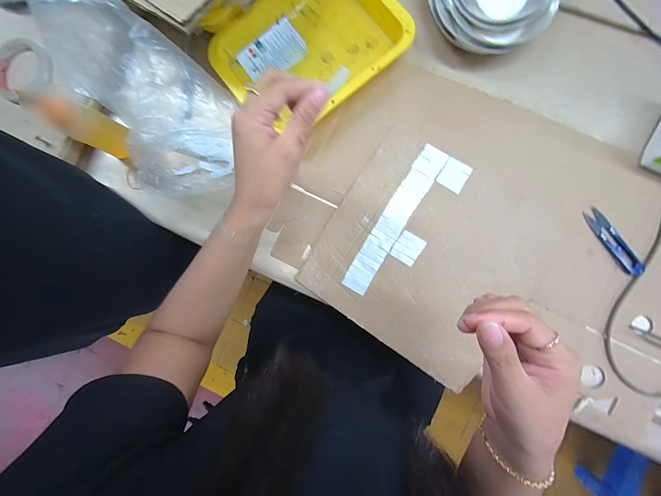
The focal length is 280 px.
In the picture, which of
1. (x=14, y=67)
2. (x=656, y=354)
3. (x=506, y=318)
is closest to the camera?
(x=506, y=318)

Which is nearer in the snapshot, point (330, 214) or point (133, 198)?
point (330, 214)

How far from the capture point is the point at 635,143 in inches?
15.06

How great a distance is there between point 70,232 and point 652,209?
0.741 meters

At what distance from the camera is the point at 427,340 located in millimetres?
396

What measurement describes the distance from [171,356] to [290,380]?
0.427 ft

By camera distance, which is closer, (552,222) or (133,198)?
(552,222)

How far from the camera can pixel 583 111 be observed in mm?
390

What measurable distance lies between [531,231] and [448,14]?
317 mm

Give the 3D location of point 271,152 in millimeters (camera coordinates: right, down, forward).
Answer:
(-48, -77, 226)

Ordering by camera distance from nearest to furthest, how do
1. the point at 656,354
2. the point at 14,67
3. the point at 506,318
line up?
the point at 506,318
the point at 656,354
the point at 14,67

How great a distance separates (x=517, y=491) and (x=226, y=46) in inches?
25.18

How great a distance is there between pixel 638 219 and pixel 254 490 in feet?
1.769

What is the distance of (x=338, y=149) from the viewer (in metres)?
0.420

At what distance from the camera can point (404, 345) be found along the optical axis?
39.8 centimetres

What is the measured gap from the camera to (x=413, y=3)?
16.02 inches

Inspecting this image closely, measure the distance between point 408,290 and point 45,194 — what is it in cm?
45.7

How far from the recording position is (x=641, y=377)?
14.43 inches

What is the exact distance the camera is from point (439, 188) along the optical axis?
40.2cm

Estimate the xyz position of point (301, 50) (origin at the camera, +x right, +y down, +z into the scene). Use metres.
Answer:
(-0.045, -0.309, 0.437)

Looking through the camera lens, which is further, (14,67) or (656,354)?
(14,67)

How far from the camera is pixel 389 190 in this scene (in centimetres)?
40.9

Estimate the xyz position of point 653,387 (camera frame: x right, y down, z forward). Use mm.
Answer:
(424, 183, 366)
